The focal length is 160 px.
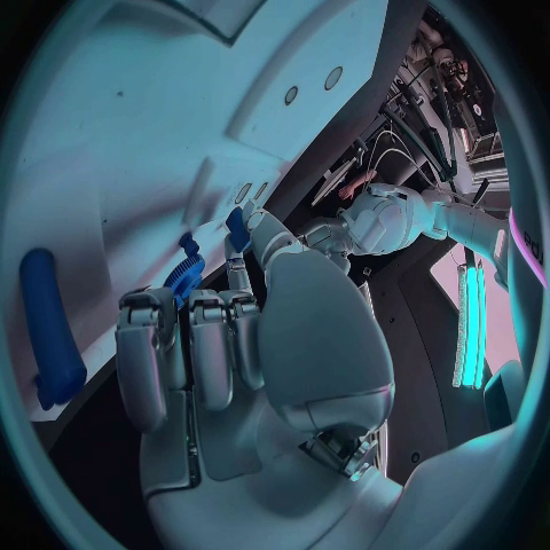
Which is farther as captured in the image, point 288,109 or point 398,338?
point 398,338

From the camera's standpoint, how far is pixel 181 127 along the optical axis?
54 mm

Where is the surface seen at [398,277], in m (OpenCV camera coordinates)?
(2.173, 0.042, 2.107)

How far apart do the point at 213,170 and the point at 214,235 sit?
0.105m

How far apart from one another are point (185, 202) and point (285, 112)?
0.299ft

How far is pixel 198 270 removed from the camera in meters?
0.181

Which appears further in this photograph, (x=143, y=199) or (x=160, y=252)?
(x=160, y=252)

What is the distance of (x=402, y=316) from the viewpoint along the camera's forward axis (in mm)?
1566

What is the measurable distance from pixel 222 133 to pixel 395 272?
10.403 ft

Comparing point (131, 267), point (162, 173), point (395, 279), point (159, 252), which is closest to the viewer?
point (162, 173)

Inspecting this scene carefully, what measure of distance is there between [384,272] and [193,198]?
3395 mm

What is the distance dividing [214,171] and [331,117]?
170 mm

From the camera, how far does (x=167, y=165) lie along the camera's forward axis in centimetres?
6.3

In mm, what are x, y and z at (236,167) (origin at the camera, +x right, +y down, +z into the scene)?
(-26, -65, 105)

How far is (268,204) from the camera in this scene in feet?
0.954

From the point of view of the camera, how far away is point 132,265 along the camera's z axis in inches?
3.39

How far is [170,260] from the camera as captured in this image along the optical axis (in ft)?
0.439

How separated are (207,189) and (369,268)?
348.1 cm

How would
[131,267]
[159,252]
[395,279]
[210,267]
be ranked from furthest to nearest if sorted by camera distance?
[395,279] > [210,267] > [159,252] > [131,267]

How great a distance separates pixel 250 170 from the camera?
0.122 m

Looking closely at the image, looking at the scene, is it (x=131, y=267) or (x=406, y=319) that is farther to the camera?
(x=406, y=319)

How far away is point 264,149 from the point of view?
112 mm

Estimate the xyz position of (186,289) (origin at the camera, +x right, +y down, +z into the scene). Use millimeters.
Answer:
(-99, 14, 166)
